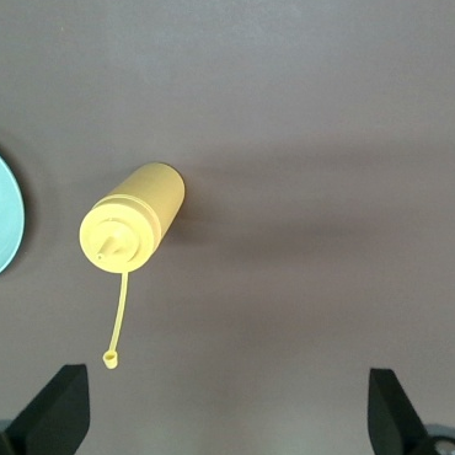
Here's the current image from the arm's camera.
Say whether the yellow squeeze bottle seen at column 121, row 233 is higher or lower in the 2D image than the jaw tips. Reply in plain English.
In the 2D image, the yellow squeeze bottle seen at column 121, row 233 appears higher than the jaw tips.
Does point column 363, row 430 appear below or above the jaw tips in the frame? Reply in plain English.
In the frame, point column 363, row 430 is below the jaw tips.
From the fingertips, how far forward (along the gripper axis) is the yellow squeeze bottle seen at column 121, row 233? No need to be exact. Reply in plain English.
The forward distance from the fingertips along the gripper's axis to the yellow squeeze bottle seen at column 121, row 233 is 0.22 m.
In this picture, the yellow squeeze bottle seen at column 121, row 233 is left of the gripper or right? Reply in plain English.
In this image, the yellow squeeze bottle seen at column 121, row 233 sits on the gripper's left.
